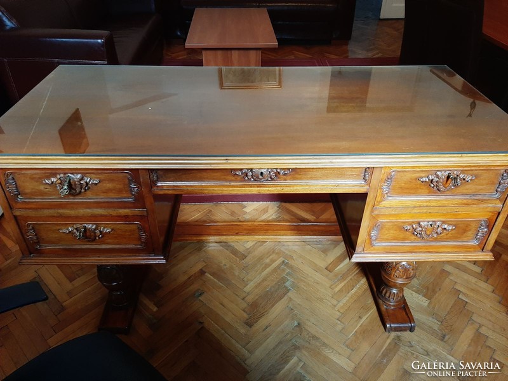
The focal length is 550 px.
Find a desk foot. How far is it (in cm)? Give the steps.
Pixel: (392, 293)
Opposite edges: (386, 262), (399, 331)
Size in pixels = sqrt((399 - 386)^2 + (331 - 262)^2) = 70 px
Actual size: about 27.2 cm
Distance from the camera = focal length * actual size / size in pixels = 550 * 27.2 / 70 = 213.7 cm
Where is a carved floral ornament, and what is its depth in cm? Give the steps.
Pixel: (261, 174)
Opposite edges: (231, 173), (290, 172)
Size in pixels = sqrt((290 - 231)^2 + (173 - 172)^2) = 59 px
Actual size: about 17.8 cm
Distance from the camera = focal length * actual size / size in pixels = 550 * 17.8 / 59 = 165.9 cm
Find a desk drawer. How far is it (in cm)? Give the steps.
Pixel: (261, 180)
Opposite edges: (152, 180), (369, 178)
Size in pixels = sqrt((369 - 152)^2 + (180 - 178)^2) = 217 px
Actual size: about 65.8 cm
Distance from the camera = focal length * actual size / size in pixels = 550 * 65.8 / 217 = 166.8 cm
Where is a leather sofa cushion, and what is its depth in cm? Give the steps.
Pixel: (133, 35)
Opposite edges: (94, 28), (162, 37)
Size in pixels = sqrt((162 - 94)^2 + (37 - 28)^2) = 69 px
Actual size: about 49.2 cm
Distance from the camera = focal length * actual size / size in pixels = 550 * 49.2 / 69 = 392.2 cm
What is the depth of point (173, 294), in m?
2.260
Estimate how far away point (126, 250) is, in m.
1.812
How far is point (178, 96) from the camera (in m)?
1.865
